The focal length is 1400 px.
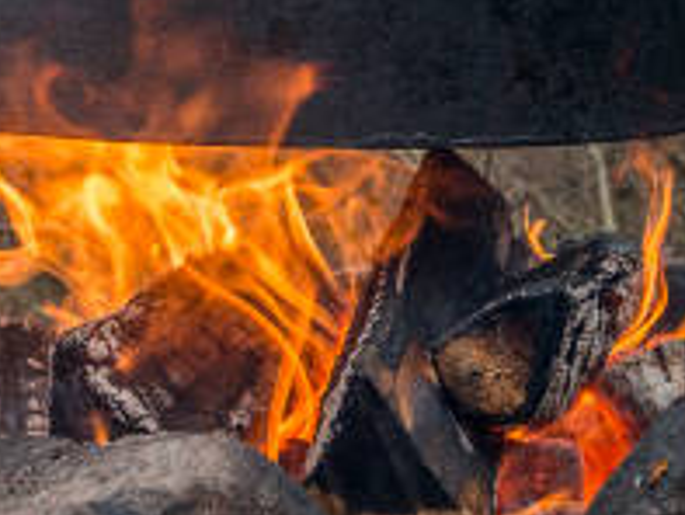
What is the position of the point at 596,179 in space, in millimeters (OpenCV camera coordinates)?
(841, -260, 5059)

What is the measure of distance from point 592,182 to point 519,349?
2846 mm

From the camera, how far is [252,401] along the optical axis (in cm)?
258

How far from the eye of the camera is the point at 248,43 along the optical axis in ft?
7.20

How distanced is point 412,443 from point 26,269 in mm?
1269

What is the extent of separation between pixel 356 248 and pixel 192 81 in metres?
1.87

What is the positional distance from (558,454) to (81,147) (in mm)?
1045

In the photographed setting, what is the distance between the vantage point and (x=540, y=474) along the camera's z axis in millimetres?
2638

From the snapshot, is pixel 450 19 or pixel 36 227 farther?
pixel 36 227

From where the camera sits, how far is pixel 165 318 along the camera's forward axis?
2592mm

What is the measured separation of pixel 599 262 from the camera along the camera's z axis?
8.15 feet

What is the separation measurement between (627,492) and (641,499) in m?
0.04

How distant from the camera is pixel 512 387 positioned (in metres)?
2.39

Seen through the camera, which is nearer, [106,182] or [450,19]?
[450,19]

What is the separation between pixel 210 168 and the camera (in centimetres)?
273

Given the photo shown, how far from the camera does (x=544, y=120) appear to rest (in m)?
2.34

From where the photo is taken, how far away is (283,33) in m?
2.20

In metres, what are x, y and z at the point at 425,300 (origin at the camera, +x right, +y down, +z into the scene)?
(0.14, 0.08, 2.50)

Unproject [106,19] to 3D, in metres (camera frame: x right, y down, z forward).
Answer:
(-0.37, -0.38, 2.22)

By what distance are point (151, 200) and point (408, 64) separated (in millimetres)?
704
